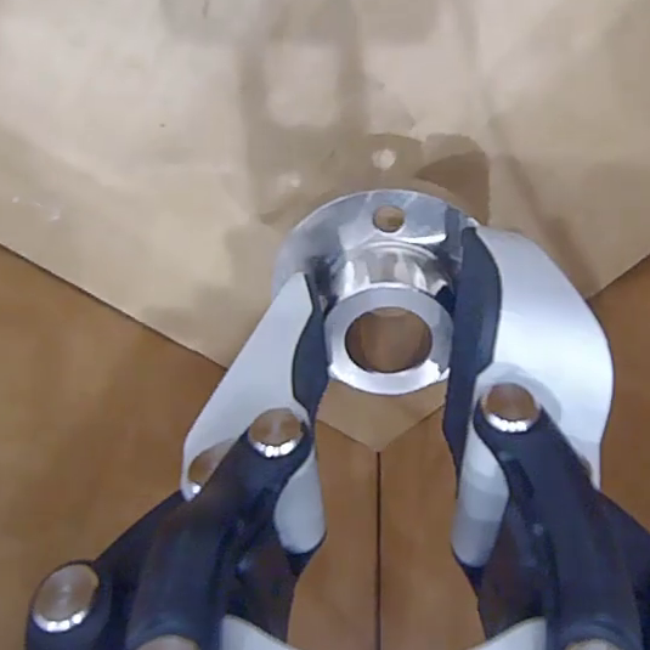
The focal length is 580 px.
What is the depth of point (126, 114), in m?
0.16
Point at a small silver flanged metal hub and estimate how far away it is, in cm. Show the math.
Pixel: (380, 253)
Endpoints: (350, 385), (382, 190)
Apparent span = sqrt((382 - 350)^2 + (385 - 190)^2) = 198 px
True span ≈ 4.6 cm
Distance from the camera = focal length * true span / apparent span = 580 * 4.6 / 198 = 13.5 cm
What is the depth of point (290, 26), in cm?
14.3
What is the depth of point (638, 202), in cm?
17.2
